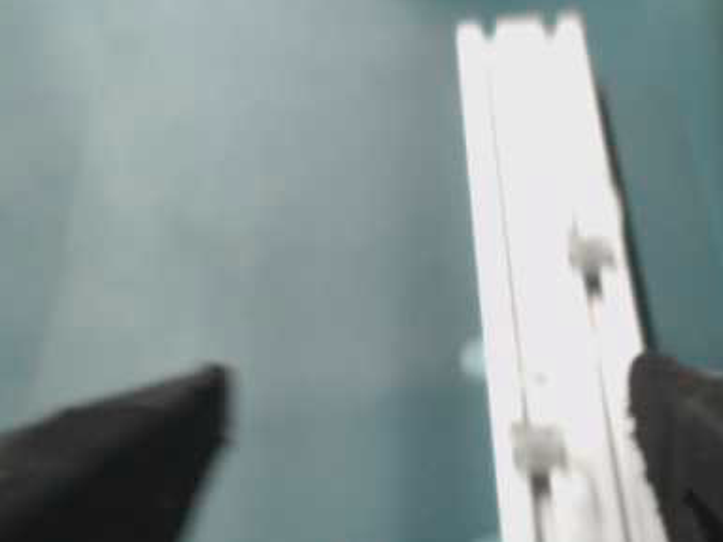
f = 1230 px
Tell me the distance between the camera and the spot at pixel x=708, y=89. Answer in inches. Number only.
23.4
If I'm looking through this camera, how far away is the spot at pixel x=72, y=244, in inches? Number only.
22.7
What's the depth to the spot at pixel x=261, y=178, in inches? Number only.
23.2
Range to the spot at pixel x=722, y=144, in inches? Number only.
22.4
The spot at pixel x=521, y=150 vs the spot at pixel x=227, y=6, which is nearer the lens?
spot at pixel x=521, y=150
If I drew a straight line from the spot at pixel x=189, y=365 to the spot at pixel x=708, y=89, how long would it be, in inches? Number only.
11.2
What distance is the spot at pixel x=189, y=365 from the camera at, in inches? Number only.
20.3
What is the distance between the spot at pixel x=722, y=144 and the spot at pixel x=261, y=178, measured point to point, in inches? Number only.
8.5
